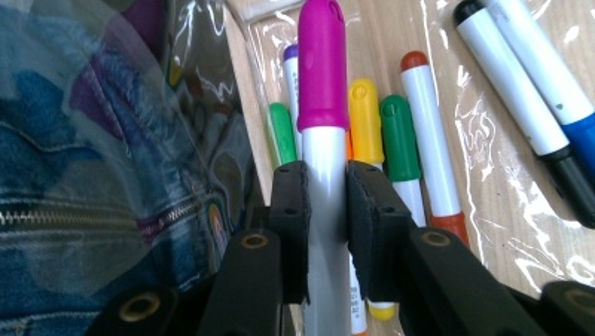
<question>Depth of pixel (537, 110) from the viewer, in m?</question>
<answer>Depth: 0.162 meters.</answer>
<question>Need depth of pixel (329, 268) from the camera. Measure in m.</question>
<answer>0.094 meters or so.</answer>
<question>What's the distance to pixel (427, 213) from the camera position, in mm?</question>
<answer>Looks like 179 millimeters.</answer>
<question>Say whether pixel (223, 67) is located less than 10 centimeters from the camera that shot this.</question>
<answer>nope</answer>
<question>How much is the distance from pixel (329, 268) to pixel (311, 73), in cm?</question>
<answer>Approximately 6.4 centimeters.</answer>
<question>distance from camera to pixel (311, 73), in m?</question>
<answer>About 0.110 meters from the camera.</answer>
